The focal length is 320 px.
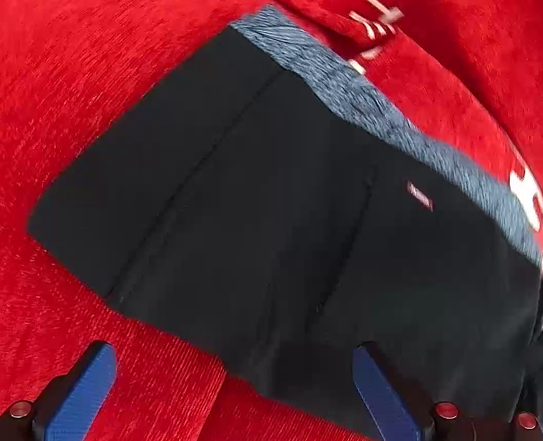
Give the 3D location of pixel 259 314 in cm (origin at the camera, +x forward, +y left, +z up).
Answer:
(14.5, 0.5, -4.4)

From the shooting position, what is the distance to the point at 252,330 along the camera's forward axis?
14.3 centimetres

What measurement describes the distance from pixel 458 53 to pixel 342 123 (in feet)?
0.59

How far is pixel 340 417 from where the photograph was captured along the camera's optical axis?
0.14 metres

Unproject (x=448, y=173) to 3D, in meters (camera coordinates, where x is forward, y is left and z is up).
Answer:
(0.197, -0.125, 0.036)

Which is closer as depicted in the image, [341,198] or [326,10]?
[341,198]

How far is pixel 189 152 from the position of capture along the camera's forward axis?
0.16 m

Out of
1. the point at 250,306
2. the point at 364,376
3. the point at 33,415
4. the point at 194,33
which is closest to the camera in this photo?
the point at 33,415

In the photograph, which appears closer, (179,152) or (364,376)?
(364,376)

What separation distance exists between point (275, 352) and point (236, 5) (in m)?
0.26

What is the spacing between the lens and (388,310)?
156mm

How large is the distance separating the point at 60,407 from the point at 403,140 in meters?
0.22

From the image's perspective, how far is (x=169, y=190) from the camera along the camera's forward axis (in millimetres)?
147

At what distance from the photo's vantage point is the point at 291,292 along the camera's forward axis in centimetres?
15.2

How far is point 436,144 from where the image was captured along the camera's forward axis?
205 millimetres

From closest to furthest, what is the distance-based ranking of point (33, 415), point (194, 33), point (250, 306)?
point (33, 415), point (250, 306), point (194, 33)

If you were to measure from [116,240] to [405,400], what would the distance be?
0.13 meters

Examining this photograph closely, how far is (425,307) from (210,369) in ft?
0.40

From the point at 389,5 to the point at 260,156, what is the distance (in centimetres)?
21.8

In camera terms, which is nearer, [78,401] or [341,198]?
[78,401]

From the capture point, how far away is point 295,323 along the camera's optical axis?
14.8cm

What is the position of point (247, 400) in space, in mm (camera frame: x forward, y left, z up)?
(142, 10, -90)

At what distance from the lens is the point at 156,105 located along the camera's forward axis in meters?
0.16
